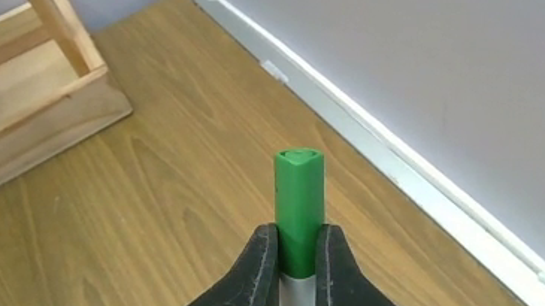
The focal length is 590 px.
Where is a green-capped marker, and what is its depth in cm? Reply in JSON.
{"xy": [299, 166], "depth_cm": 13.1}
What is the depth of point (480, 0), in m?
0.310
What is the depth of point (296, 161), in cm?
13.2
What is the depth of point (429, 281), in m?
0.393
